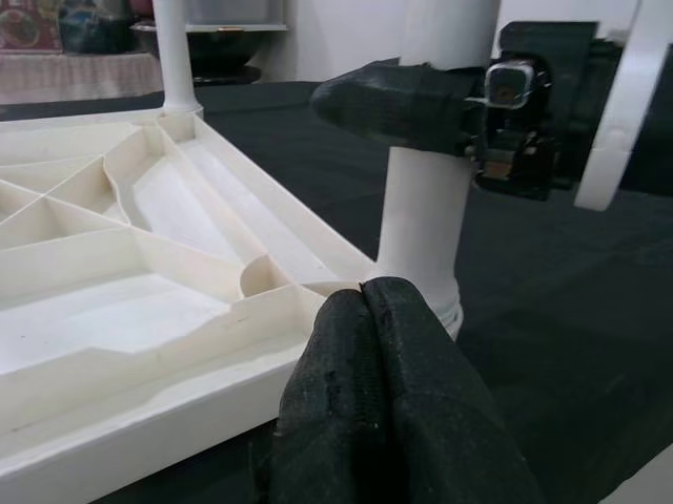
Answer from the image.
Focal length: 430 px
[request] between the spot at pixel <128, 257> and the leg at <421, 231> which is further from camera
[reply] the spot at pixel <128, 257>
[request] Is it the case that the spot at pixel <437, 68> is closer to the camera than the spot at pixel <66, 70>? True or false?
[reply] true
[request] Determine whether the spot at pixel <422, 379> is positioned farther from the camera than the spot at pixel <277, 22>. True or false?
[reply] false
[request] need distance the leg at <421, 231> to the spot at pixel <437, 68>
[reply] approx. 6.8 cm
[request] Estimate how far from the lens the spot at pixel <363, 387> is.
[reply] approx. 6.3 cm
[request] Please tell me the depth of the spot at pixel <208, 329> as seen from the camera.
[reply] approx. 17.1 cm
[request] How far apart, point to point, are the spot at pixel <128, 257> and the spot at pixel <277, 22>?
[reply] approx. 91.3 cm
